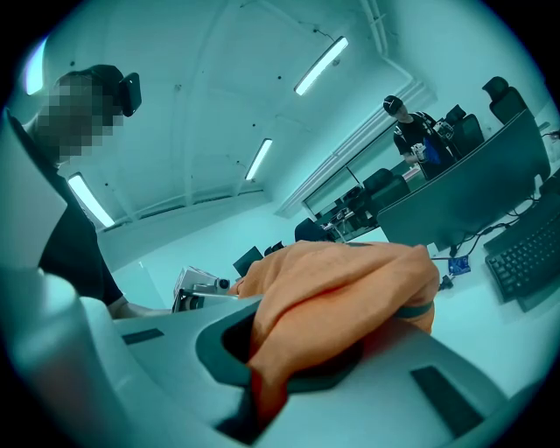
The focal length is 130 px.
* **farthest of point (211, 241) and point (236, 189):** point (236, 189)
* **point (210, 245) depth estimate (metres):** 2.9
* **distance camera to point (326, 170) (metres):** 3.1
